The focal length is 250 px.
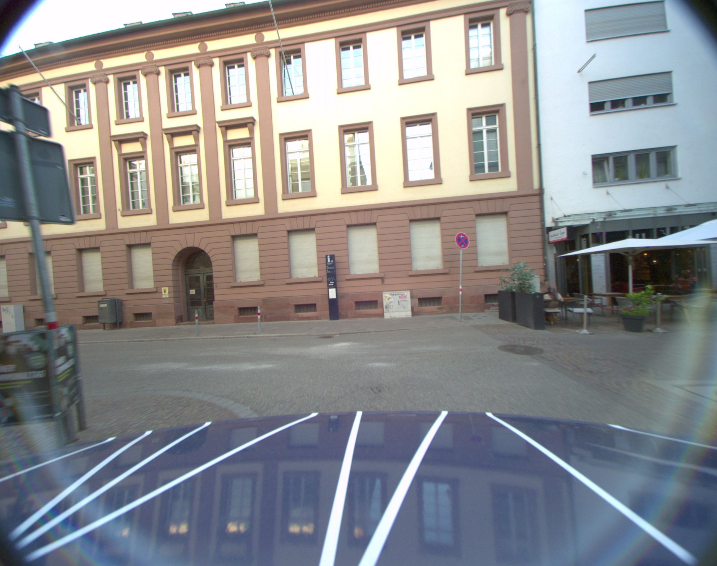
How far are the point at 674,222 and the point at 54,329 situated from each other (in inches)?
1093

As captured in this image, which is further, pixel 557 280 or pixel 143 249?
pixel 143 249

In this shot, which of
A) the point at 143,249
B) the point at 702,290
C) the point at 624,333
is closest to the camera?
the point at 624,333

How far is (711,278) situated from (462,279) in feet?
29.6

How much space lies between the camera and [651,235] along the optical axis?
978 cm

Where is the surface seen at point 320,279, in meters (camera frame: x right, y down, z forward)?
(-1.72, -0.29, 11.09)

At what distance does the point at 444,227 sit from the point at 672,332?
6965mm

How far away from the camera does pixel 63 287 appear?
492 inches

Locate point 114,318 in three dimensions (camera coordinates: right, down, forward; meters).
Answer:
(-11.51, 1.55, 11.83)

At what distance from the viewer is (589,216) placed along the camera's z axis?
9799mm

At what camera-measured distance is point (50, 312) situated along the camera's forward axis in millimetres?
12675

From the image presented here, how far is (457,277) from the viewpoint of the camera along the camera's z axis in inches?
411

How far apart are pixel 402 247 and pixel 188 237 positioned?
32.4 feet

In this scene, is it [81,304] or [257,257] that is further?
[81,304]

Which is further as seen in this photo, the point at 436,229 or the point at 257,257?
the point at 257,257

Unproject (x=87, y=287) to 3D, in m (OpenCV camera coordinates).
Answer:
(-13.66, 0.09, 12.62)

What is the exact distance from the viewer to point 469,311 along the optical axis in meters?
10.4

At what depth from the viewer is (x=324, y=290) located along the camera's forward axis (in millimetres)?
11089

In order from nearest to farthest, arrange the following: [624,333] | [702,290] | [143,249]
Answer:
[624,333]
[702,290]
[143,249]

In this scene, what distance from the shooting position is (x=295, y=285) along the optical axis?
1121 cm

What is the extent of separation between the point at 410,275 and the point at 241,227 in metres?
7.82

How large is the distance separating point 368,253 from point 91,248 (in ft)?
44.4

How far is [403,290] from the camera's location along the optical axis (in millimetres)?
10734
